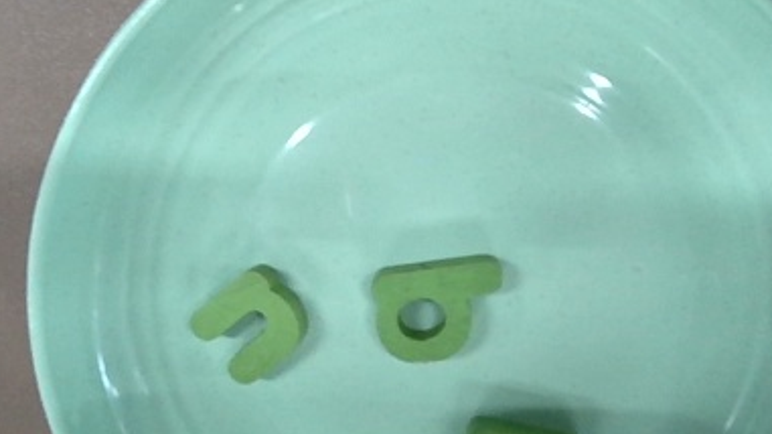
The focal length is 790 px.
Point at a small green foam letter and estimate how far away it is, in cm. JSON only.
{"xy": [258, 293], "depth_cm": 19.5}
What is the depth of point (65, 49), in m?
0.198
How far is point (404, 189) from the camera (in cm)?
19.7
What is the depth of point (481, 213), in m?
0.198
